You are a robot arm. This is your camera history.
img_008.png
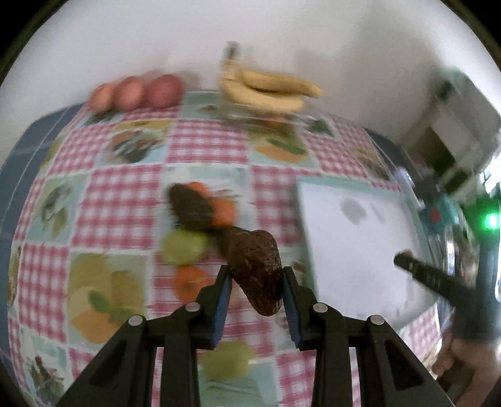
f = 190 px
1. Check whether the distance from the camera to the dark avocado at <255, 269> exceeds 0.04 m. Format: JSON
{"value": true}
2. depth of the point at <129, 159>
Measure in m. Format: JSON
{"value_m": 0.229}
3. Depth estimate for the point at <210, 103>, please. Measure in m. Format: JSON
{"value_m": 0.344}
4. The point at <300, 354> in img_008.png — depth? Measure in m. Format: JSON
{"value_m": 0.170}
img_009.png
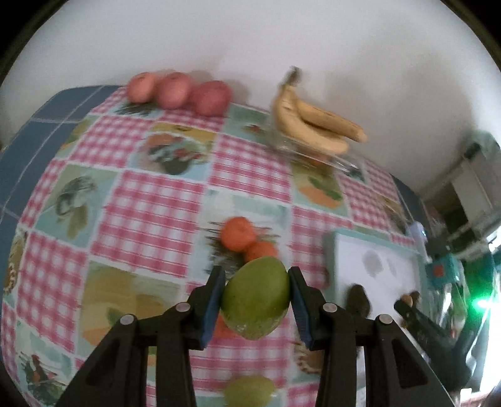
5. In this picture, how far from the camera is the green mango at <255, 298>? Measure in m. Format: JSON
{"value_m": 0.092}
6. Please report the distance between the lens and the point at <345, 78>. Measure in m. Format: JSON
{"value_m": 0.296}
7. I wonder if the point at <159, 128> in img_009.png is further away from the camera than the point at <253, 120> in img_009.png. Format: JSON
{"value": false}
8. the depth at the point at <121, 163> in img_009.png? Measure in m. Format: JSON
{"value_m": 0.216}
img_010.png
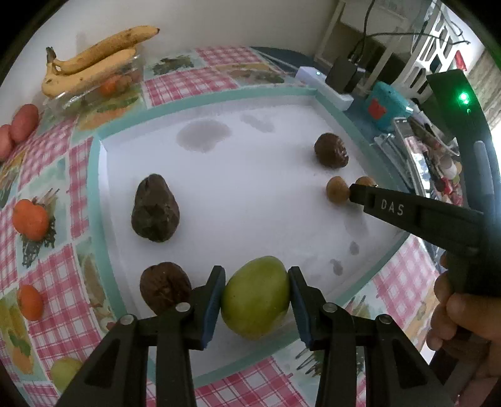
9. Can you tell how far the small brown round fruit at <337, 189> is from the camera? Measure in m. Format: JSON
{"value_m": 0.168}
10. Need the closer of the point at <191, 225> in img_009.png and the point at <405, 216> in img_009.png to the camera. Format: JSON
{"value": "point at <191, 225> in img_009.png"}
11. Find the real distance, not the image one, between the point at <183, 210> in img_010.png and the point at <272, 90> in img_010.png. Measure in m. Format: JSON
{"value_m": 0.181}
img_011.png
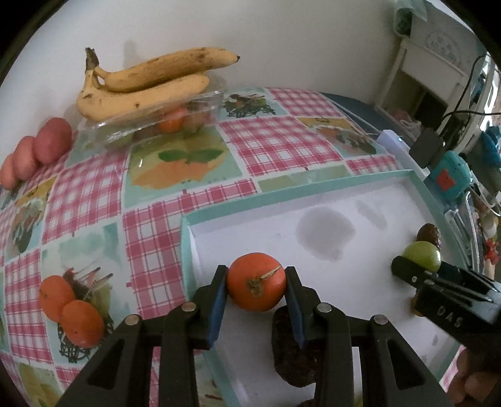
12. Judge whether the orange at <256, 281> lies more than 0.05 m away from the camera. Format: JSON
{"value": true}
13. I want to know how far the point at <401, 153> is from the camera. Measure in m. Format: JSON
{"value_m": 0.240}
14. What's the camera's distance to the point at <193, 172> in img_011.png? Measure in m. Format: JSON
{"value_m": 0.170}
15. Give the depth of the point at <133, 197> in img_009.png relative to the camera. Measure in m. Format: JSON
{"value_m": 0.204}
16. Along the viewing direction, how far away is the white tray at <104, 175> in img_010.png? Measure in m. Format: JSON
{"value_m": 0.138}
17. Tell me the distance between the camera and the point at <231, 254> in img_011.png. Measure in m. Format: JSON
{"value_m": 0.136}
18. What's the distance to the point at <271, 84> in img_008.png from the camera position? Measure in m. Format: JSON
{"value_m": 0.280}
